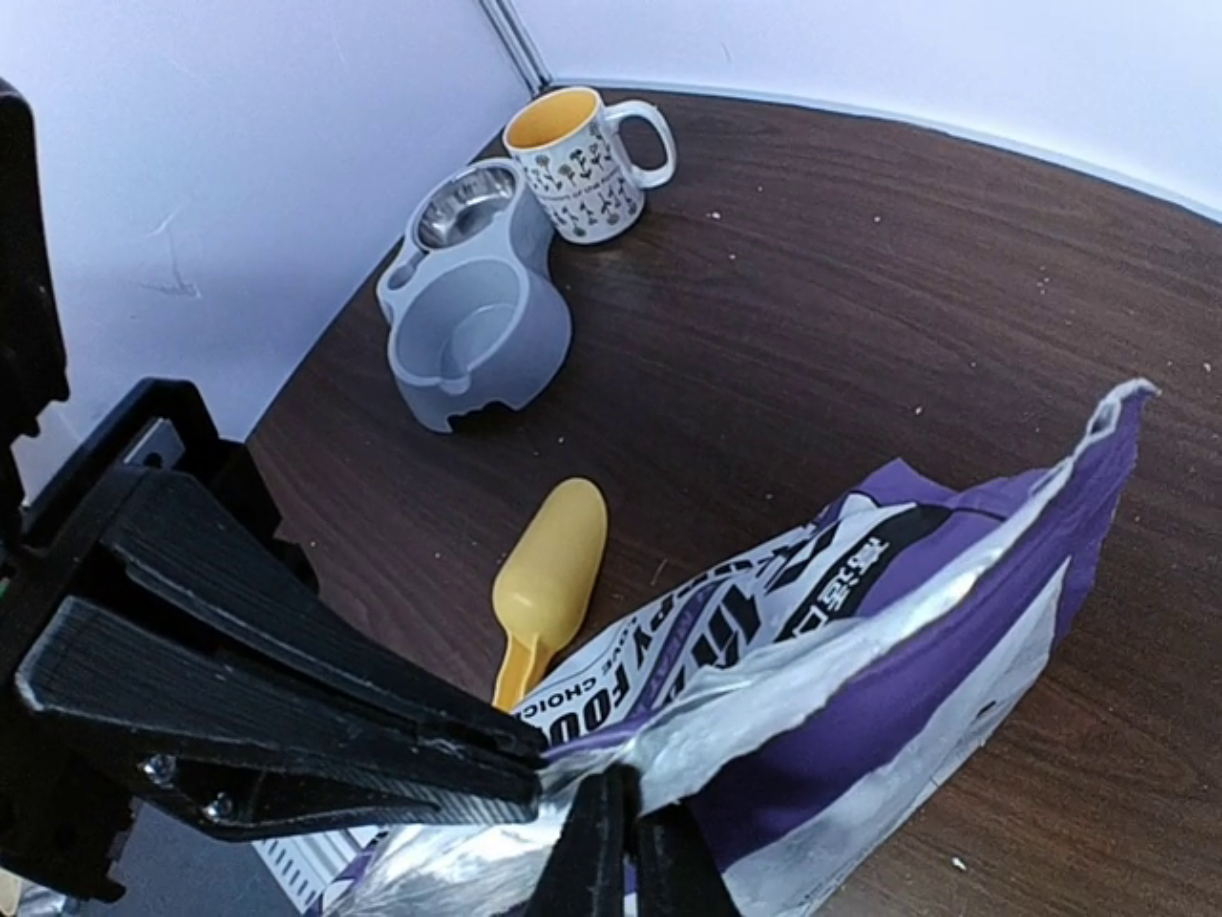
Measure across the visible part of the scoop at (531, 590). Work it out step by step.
True span ~ 5.7 cm
Endpoints: (497, 580), (585, 607)
Apparent span = sqrt((585 - 497)**2 + (607 - 580)**2) = 92 px
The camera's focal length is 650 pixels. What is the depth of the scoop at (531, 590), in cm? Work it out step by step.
Depth = focal length * true span / apparent span = 650 * 5.7 / 92 = 40.3 cm
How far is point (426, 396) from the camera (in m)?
0.494
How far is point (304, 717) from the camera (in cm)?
7.9
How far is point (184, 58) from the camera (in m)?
0.456
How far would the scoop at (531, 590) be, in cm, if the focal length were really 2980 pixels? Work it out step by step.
Depth = focal length * true span / apparent span = 2980 * 5.7 / 92 = 184.6 cm
